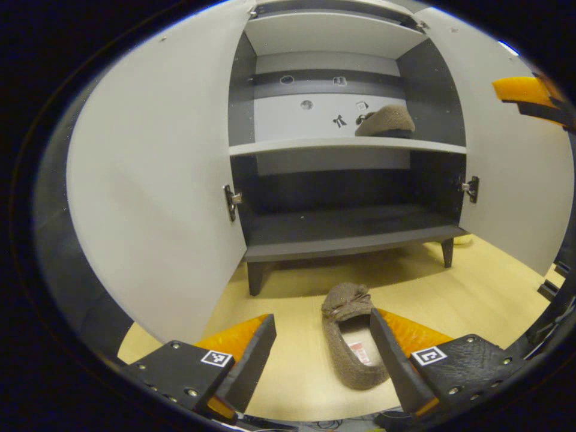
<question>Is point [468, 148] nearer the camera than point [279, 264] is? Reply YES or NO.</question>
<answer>YES</answer>
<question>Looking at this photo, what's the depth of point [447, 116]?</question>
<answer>Approx. 278 mm</answer>
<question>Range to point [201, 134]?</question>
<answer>Approx. 203 mm</answer>
